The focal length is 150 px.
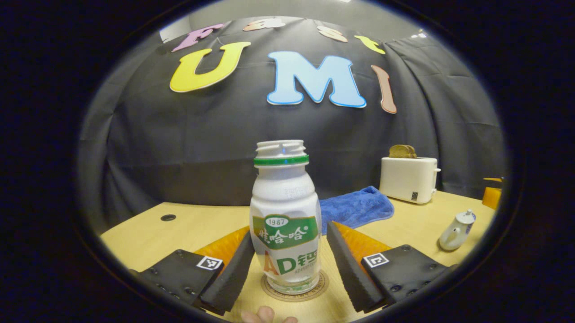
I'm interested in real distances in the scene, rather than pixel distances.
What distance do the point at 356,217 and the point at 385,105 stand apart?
564 mm

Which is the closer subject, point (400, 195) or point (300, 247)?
point (300, 247)

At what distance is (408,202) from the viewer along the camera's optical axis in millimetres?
359

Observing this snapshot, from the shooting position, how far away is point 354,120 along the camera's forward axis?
0.473 metres

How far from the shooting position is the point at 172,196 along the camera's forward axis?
0.409 metres

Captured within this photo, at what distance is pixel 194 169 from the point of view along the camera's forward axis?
1.342 ft

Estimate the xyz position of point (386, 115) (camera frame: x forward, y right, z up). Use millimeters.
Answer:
(497, 435, 249)

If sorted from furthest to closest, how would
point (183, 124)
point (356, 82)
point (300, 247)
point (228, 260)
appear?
point (356, 82) > point (183, 124) > point (300, 247) > point (228, 260)

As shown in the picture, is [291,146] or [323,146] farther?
[323,146]

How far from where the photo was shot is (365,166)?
0.497 m

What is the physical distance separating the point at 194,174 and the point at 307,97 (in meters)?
0.488

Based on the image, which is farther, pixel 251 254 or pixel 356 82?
pixel 356 82

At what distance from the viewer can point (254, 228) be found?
10.6cm

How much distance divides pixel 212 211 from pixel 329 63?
2.556 feet

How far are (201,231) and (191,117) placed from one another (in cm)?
41.2

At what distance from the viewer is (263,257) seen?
4.23 inches

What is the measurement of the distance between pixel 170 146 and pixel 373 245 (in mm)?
600

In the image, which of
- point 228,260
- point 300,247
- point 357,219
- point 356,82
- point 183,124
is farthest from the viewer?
point 356,82

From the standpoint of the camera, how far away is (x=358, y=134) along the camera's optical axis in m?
0.480

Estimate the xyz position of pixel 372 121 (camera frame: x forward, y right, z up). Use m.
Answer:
(0.487, 0.338, 0.197)

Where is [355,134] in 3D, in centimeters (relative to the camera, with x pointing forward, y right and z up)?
(47.7, 24.4, 12.3)

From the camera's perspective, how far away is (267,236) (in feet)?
0.317

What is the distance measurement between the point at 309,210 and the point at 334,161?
400 millimetres
